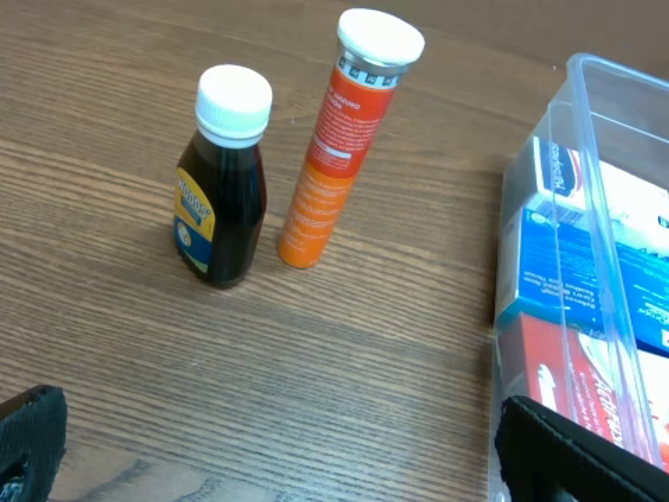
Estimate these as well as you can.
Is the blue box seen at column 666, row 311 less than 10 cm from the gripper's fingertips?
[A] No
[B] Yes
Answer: A
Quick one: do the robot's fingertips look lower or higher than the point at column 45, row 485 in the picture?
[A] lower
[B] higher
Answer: B
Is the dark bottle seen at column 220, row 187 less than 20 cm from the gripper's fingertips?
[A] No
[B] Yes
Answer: B
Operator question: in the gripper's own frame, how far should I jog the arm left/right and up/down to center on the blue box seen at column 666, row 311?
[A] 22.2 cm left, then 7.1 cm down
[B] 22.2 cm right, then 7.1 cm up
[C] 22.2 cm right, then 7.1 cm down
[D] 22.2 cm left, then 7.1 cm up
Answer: C
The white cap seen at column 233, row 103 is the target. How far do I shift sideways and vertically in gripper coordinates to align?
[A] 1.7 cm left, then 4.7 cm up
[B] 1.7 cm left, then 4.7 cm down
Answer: A
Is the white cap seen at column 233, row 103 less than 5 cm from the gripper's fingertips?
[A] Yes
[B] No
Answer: B
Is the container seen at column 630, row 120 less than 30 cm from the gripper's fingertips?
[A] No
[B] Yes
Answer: A
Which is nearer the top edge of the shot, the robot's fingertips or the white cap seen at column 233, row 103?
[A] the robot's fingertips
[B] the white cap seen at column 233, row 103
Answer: B
